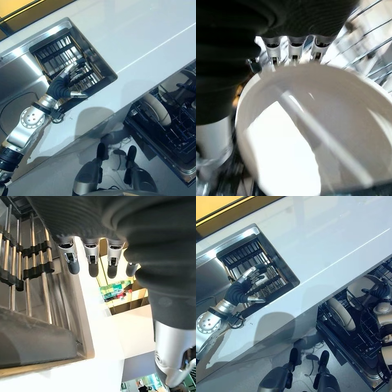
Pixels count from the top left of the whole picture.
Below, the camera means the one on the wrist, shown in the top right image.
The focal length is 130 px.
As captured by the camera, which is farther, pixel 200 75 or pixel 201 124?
pixel 201 124

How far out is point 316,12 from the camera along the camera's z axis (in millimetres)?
68

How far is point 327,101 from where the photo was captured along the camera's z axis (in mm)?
179

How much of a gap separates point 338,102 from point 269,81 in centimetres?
9.7

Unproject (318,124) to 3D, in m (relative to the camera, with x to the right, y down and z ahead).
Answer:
(0.032, 0.034, 0.171)

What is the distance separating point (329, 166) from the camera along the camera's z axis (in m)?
0.181

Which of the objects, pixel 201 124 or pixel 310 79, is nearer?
pixel 201 124

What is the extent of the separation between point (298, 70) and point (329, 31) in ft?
0.276

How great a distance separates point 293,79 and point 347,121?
0.088 metres

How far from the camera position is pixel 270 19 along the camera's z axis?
0.062 meters

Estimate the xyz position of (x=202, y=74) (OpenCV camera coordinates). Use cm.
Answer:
(-4.4, -1.1, 5.8)

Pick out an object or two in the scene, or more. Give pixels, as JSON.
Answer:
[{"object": "white plate", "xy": [315, 130]}]

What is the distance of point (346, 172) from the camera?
180 millimetres

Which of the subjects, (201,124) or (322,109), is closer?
(201,124)

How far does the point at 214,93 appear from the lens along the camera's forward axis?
0.220 ft

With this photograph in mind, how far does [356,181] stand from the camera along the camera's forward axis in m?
0.178

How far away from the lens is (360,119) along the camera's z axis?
175 millimetres

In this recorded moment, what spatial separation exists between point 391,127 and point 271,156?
6.13 inches
